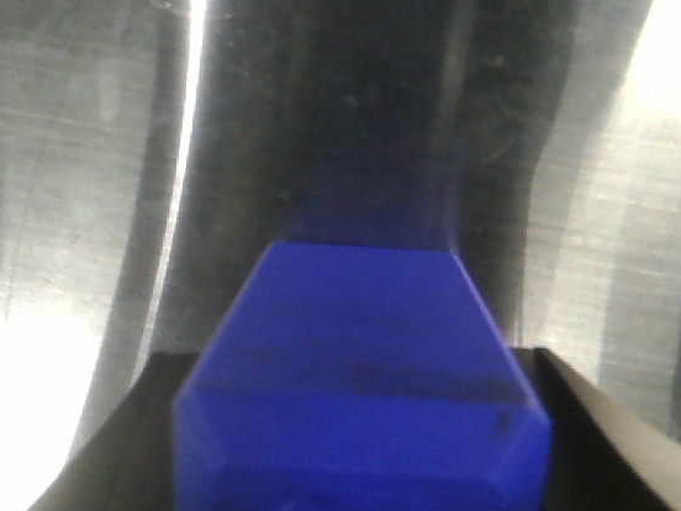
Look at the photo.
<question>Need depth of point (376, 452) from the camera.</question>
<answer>66 mm</answer>
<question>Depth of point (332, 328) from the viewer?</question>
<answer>89 mm</answer>
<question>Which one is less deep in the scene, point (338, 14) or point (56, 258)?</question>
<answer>Point (338, 14)</answer>
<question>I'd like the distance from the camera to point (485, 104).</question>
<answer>131 mm</answer>
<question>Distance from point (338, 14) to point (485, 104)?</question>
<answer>37 mm</answer>
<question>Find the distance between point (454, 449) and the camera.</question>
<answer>66 mm</answer>
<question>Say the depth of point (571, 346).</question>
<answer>147 mm</answer>
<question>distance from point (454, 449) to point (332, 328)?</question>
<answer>28 mm</answer>
